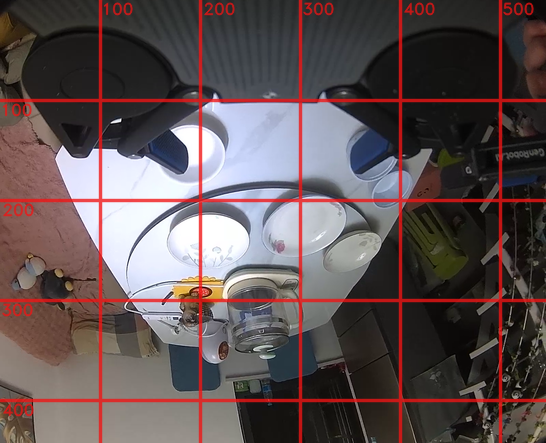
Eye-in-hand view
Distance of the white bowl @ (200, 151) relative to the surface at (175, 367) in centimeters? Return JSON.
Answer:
{"answer_cm": 176}
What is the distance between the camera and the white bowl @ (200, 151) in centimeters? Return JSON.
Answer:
{"answer_cm": 43}
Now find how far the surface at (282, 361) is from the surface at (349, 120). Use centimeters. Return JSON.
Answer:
{"answer_cm": 174}
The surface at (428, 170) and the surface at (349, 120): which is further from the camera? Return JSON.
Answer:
{"answer": "surface at (428, 170)"}
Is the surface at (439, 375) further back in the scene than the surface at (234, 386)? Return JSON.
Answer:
{"answer": false}
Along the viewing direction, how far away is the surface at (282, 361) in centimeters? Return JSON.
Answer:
{"answer_cm": 173}
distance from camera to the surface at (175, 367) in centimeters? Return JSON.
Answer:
{"answer_cm": 162}
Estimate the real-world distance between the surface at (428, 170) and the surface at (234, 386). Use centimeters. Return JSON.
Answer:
{"answer_cm": 215}
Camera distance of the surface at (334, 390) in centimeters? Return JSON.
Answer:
{"answer_cm": 179}
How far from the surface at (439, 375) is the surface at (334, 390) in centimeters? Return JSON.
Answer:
{"answer_cm": 88}
